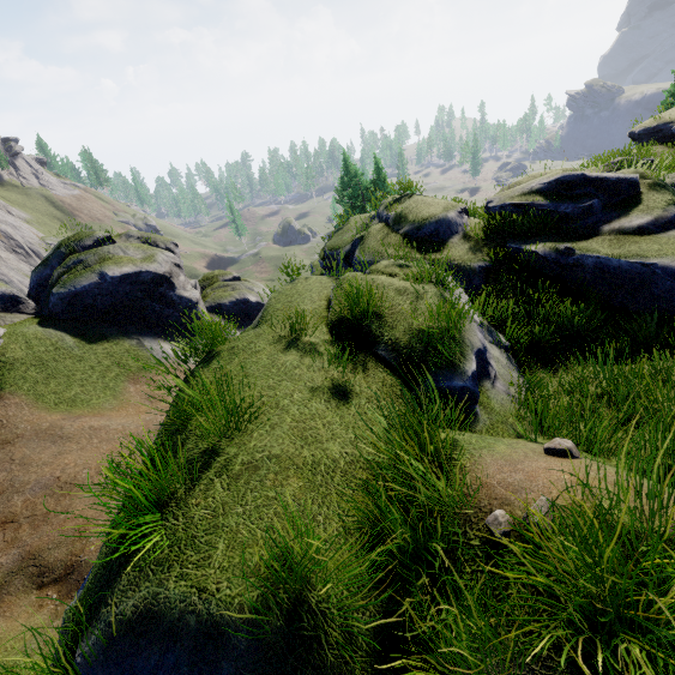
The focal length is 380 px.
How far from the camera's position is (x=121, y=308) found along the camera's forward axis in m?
17.3

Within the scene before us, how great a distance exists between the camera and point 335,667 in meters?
2.63

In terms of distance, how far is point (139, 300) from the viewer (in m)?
17.7

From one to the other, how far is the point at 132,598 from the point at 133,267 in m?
17.0

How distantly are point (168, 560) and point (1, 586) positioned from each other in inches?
312

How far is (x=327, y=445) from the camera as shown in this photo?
413 centimetres

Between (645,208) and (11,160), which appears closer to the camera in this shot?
(645,208)

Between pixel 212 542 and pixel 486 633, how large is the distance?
1.99 meters

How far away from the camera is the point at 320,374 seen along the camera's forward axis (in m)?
5.24

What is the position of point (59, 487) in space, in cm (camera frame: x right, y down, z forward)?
(-703, 379, 1018)

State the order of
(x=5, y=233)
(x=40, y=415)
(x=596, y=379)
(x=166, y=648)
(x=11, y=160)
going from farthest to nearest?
1. (x=11, y=160)
2. (x=5, y=233)
3. (x=40, y=415)
4. (x=596, y=379)
5. (x=166, y=648)

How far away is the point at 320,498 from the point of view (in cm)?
356

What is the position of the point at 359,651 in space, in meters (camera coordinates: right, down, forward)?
(0.16, 2.18, 2.72)

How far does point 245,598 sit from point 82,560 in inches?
297

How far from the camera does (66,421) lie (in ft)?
41.3

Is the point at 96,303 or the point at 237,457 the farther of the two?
the point at 96,303

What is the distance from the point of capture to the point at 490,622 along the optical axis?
261 centimetres

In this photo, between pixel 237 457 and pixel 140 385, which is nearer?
pixel 237 457

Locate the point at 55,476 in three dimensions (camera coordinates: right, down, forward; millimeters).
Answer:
(-7365, 3636, 10533)

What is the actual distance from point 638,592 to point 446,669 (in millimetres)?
1280

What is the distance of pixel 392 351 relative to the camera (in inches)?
224

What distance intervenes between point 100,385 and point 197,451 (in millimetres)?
12953

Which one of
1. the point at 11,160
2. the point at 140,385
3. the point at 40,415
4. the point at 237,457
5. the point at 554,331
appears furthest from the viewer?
the point at 11,160
